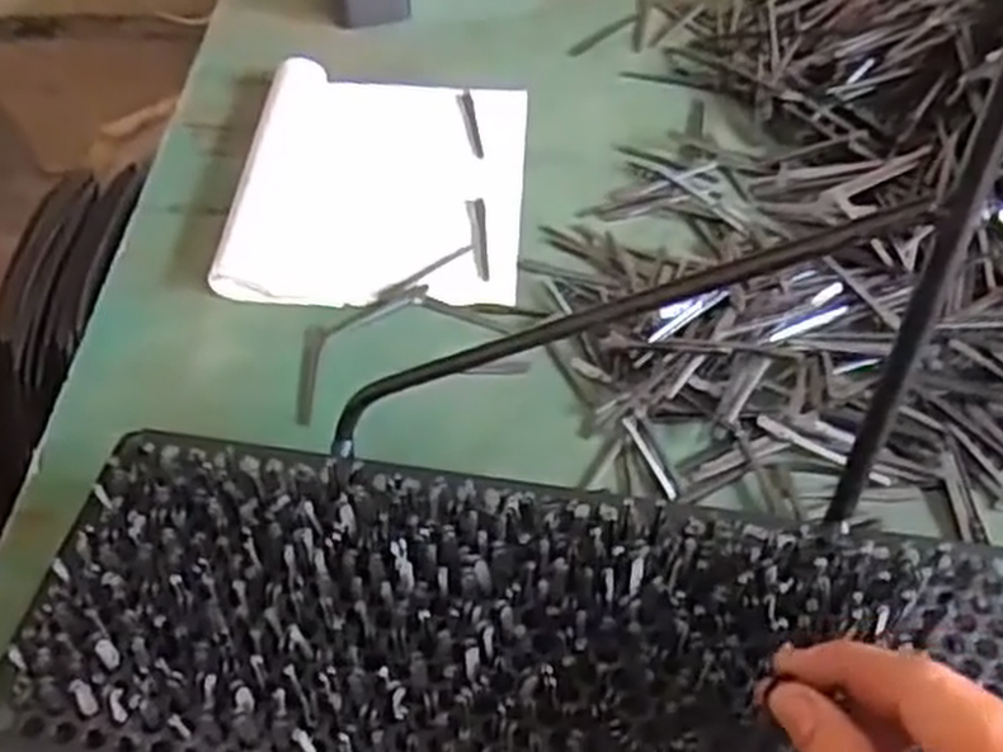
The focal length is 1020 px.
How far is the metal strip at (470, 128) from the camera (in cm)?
67.2
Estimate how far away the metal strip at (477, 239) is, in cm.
60.5
